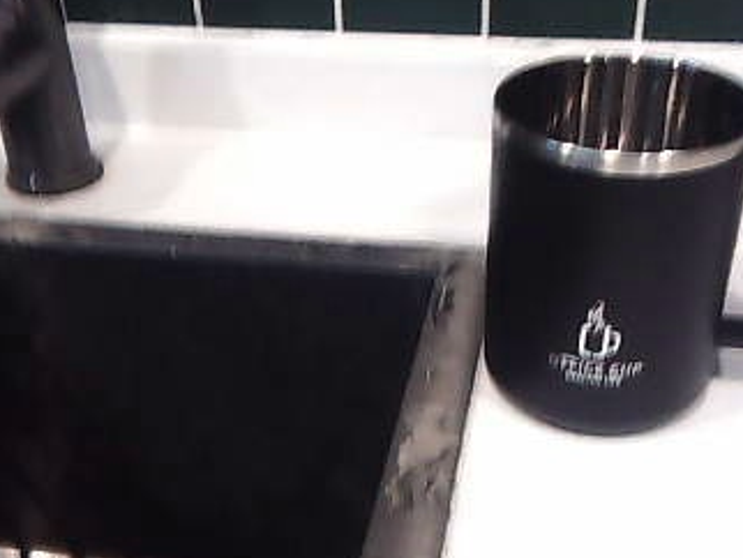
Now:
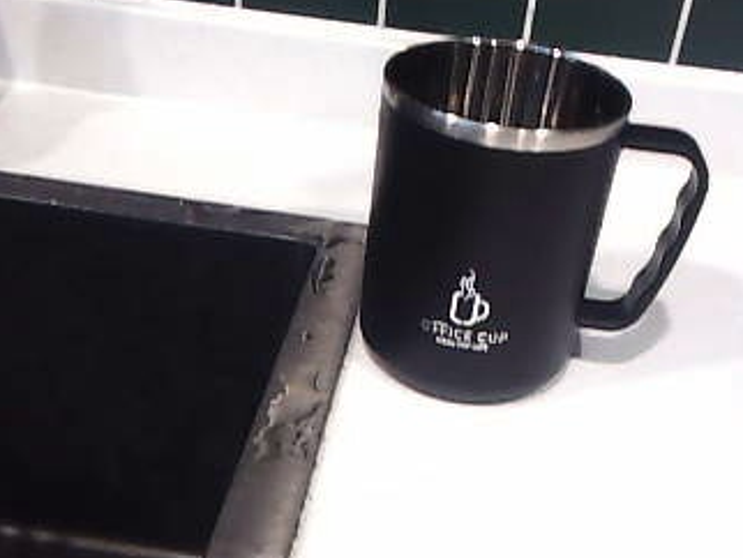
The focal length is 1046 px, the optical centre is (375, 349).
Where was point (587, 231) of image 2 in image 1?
[721, 250]
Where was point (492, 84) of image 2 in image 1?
[609, 105]
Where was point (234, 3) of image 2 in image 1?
[336, 29]
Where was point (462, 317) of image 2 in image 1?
[592, 349]
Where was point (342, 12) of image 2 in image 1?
[446, 26]
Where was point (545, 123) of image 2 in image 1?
[669, 143]
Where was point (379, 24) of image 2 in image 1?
[484, 33]
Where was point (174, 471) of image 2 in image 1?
[307, 507]
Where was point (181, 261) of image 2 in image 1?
[300, 301]
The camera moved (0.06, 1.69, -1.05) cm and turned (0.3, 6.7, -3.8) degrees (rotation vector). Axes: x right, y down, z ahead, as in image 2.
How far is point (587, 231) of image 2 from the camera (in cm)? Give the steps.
In image 1: (721, 250)
Lens distortion: small
Without the rotation = (721, 250) rotated by (-0.3, -6.7, 3.8) degrees = (595, 277)
Disparity in y = 277 - 231 = 46 px
Pixels from centre = 277 - 349 = -72 px
Depth = (focal length · move down - pixels from centre · move ahead) / disparity = (1046 · 1.69 - (-72) · (-1.05)) / 46 = (1767.74 - 75.6) / 46 = 1692.14 / 46 = 36.8 cm
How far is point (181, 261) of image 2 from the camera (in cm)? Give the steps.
In image 1: (300, 301)
Lens distortion: small
Without the rotation = (300, 301) rotated by (-0.3, -6.7, 3.8) degrees = (179, 297)
Disparity in y = 297 - 261 = 36 px
Pixels from centre = 297 - 349 = -52 px
Depth = (focal length · move down - pixels from centre · move ahead) / disparity = (1046 · 1.69 - (-52) · (-1.05)) / 36 = (1767.74 - 54.6) / 36 = 1713.14 / 36 = 47.6 cm
